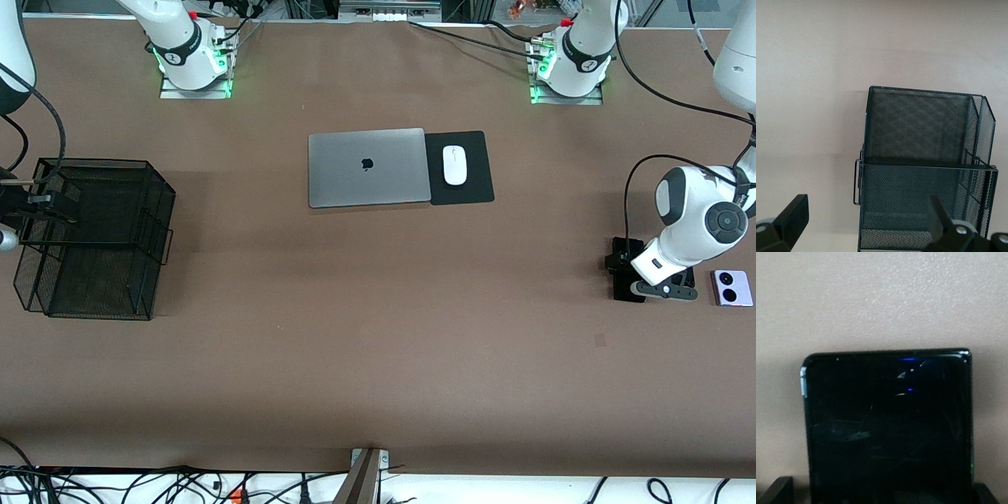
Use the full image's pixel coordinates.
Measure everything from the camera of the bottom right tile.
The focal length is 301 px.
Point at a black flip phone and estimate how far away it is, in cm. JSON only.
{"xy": [887, 447], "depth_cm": 11.9}
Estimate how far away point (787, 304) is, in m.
0.131
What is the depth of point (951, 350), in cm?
11.5
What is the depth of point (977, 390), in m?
0.133
